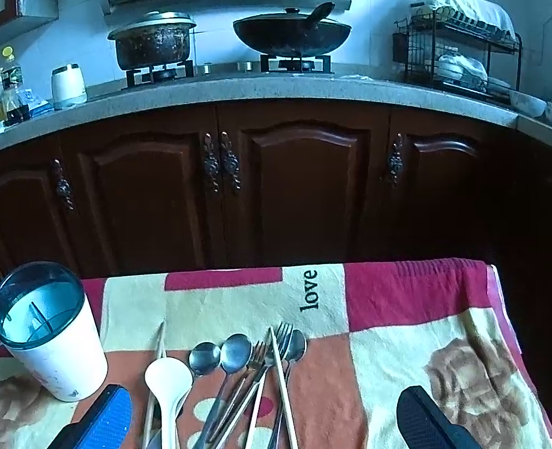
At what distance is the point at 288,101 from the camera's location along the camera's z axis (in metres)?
0.722

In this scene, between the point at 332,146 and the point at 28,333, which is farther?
the point at 332,146

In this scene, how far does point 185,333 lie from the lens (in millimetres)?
410

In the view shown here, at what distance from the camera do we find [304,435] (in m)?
0.291

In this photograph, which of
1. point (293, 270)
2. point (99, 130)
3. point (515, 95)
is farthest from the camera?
point (515, 95)

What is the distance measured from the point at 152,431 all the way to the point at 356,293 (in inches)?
12.16

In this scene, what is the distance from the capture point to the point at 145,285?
1.434ft

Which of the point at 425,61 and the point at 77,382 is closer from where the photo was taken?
the point at 77,382

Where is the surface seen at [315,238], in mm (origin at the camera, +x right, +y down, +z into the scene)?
(103, 37, 892)

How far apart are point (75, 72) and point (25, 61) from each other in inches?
23.20

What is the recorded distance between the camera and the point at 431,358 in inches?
14.74

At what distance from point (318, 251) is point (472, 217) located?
1.569 feet

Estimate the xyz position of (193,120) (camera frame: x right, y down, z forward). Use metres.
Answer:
(-0.181, -0.242, 0.726)

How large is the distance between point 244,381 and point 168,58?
84.2 cm

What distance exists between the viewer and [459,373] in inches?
13.68

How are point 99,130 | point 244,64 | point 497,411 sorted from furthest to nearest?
point 244,64 > point 99,130 > point 497,411

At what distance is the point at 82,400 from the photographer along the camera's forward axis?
0.318 m

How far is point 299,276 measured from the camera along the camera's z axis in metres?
0.449

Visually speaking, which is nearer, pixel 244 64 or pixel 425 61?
pixel 244 64

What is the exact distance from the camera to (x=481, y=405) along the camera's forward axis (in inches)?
11.83

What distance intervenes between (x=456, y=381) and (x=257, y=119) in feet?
2.094

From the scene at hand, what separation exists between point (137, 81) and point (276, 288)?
0.842 m

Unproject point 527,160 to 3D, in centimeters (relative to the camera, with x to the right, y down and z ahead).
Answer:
(66.0, -21.2, 70.4)
